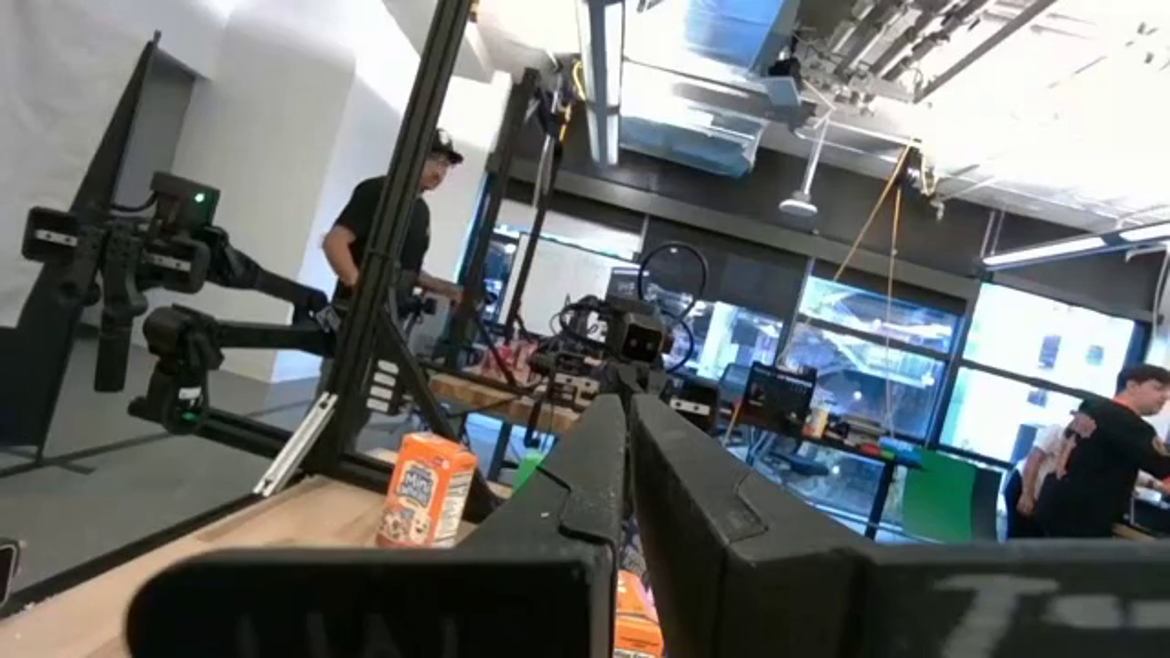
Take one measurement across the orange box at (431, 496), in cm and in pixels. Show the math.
True size ~ 8.2 cm
Endpoints: (389, 485), (463, 505)
Size in the image = sqrt((463 - 389)**2 + (505 - 485)**2) = 77 px
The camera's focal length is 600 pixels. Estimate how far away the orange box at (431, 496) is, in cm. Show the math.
Distance from the camera = focal length * true size / size in the image = 600 * 8.2 / 77 = 63.9 cm
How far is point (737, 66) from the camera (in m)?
3.636
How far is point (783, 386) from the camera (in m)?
4.064
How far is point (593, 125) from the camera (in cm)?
422.0
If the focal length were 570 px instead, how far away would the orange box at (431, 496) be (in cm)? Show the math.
Distance from the camera = focal length * true size / size in the image = 570 * 8.2 / 77 = 60.7 cm
